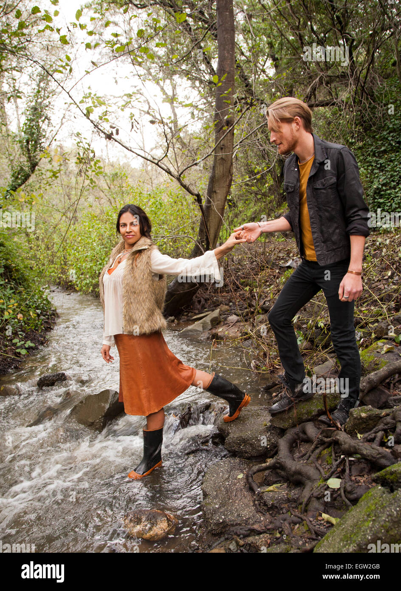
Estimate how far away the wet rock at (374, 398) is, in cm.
308.6
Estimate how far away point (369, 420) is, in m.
2.662
